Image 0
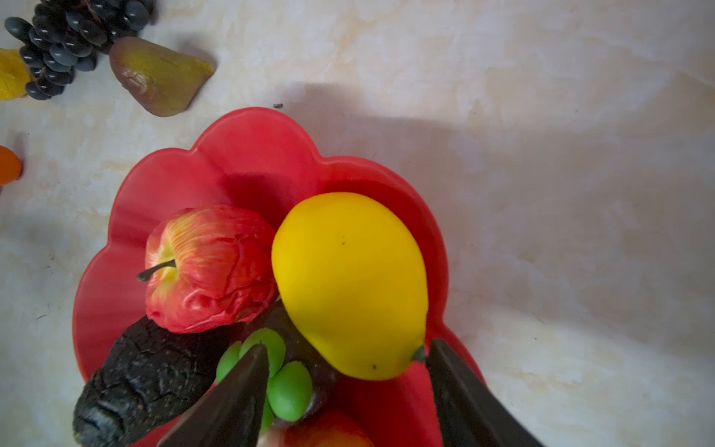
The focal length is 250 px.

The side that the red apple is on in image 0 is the left.
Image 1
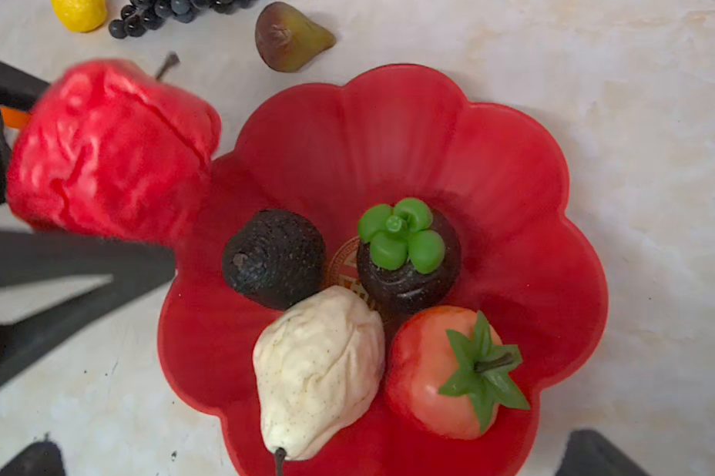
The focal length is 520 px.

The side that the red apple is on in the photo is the left.
